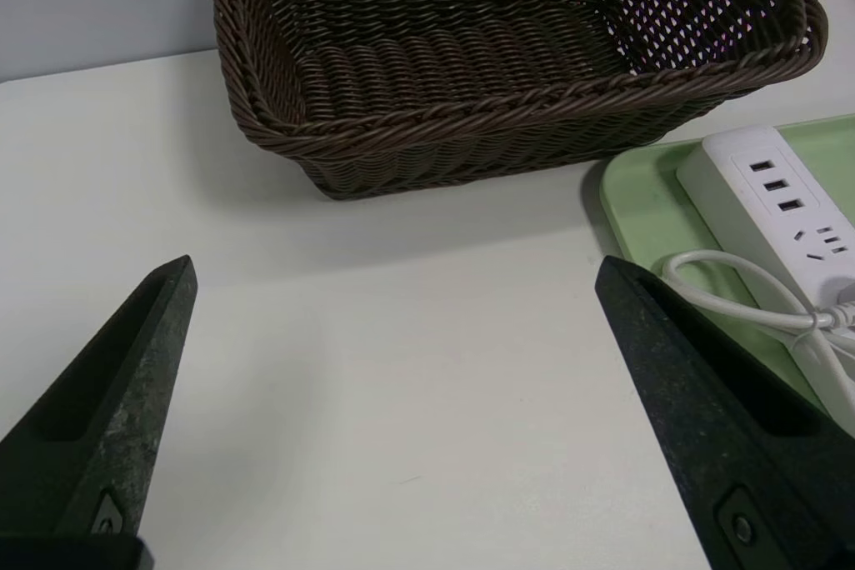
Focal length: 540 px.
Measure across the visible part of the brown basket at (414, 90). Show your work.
Physical size ≈ 25.5 cm
Edge pixels: (229, 95), (741, 95)
Size in the image = 741 − 229 = 512 px
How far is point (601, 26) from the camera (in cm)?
39.0
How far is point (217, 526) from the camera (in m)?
0.271
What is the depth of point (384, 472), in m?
0.276
